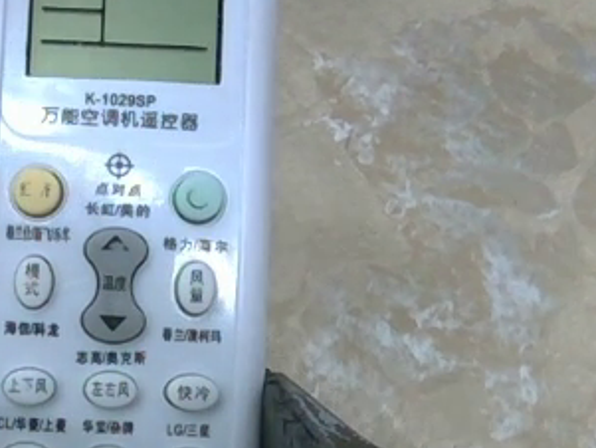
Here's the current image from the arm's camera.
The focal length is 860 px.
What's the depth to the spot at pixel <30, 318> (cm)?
The spot at pixel <30, 318> sits about 12.6cm away.

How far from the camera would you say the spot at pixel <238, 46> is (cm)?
13.7cm, roughly.

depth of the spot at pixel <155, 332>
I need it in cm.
I'd say 13.0cm.

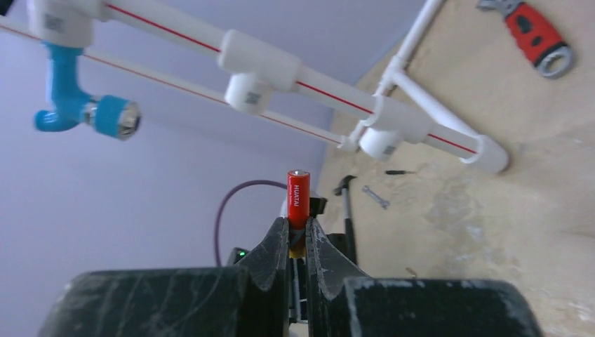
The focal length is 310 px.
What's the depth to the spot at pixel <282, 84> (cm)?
The spot at pixel <282, 84> sits about 25.6cm away.

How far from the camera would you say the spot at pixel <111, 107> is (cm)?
26.3cm, roughly.

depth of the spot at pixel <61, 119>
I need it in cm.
I'd say 26.7cm.

